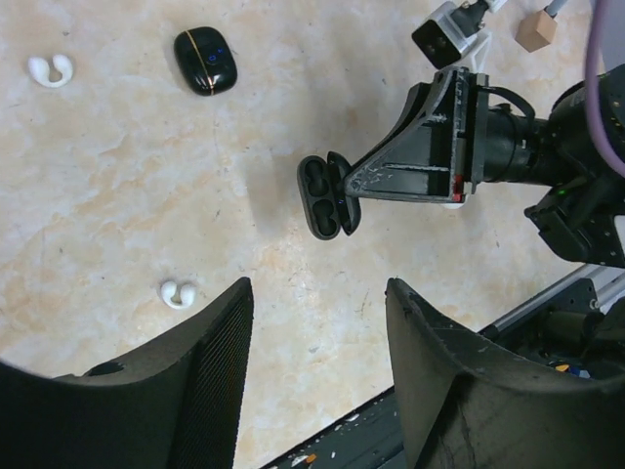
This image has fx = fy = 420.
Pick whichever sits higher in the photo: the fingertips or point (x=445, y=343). The fingertips
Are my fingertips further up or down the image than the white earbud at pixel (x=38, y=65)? Down
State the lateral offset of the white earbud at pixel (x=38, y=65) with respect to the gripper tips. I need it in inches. 8.0 in to the left
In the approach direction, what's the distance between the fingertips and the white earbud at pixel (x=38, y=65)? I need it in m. Approximately 0.203 m
